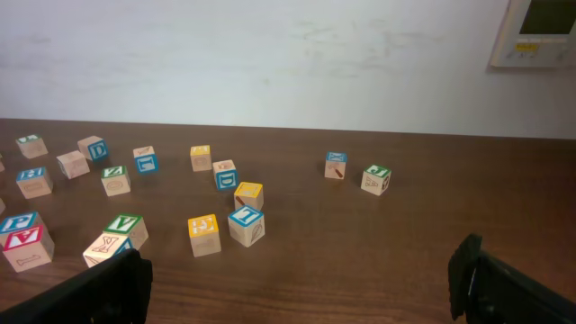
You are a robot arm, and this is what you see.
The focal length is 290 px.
Does the wooden cube at x=202, y=225 measure less than 0.04 m from side to side?
=> Yes.
